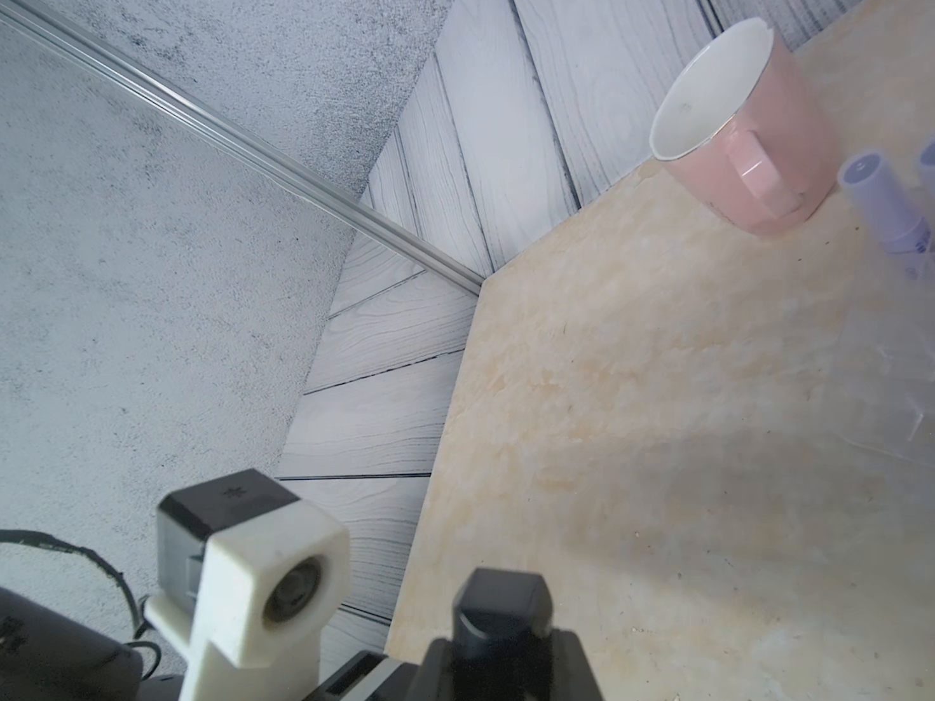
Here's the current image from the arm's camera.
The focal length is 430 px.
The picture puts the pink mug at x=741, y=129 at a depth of 24.6 cm.
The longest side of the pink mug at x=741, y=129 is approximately 12.4 cm.
